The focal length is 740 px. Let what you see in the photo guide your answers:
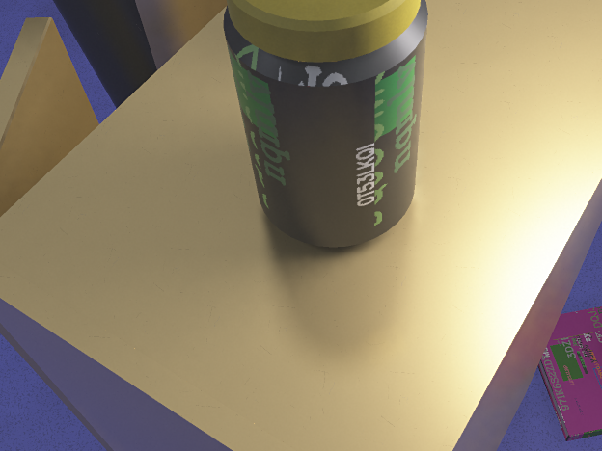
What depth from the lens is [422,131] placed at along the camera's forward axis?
1.054 feet

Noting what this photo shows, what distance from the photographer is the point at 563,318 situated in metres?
0.795

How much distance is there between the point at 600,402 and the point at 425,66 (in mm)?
530

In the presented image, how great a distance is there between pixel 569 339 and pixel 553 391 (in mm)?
65

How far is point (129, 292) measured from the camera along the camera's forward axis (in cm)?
28.5

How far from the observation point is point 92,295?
0.938 ft

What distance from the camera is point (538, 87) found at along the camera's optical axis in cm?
33.1

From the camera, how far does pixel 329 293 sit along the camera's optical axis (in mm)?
278

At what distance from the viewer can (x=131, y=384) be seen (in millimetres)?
264

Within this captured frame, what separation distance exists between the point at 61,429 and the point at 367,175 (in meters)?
0.647

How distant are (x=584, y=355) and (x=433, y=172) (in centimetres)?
54.6

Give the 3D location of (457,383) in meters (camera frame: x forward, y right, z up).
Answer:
(0.253, 0.054, -0.055)

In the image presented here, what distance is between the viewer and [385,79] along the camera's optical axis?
218 mm

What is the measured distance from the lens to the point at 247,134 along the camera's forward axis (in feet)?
0.853

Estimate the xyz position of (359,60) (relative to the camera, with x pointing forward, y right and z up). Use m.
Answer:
(0.213, 0.017, 0.048)

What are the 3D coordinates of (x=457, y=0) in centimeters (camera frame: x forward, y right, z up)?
(37.0, 8.0, 11.4)
